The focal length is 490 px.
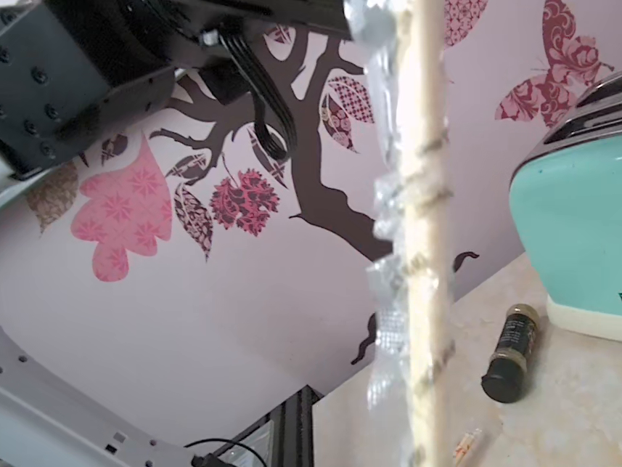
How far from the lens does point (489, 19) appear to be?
64.5cm

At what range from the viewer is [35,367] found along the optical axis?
420 mm

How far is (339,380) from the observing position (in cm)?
78.3

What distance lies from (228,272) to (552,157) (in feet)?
1.58

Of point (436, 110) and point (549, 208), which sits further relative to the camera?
point (549, 208)

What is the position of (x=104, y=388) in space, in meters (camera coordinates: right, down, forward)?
(-0.277, 0.210, 0.775)

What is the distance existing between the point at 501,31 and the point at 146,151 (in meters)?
0.48

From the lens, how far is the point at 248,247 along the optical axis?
726mm

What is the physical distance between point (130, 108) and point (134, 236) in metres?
0.48

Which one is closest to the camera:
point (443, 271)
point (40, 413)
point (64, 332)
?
point (443, 271)

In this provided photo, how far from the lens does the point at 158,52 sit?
25.3cm

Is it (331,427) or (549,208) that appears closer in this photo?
(549,208)

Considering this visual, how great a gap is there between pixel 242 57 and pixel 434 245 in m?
0.14

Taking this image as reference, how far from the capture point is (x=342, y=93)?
67.2cm

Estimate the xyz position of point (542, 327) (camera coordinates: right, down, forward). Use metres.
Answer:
(0.266, 0.100, 0.513)

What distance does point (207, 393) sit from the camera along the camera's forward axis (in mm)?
783

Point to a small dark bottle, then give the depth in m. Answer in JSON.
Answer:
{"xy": [511, 354], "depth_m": 0.463}

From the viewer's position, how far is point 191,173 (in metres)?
0.70

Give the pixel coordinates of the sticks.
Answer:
[421, 173]
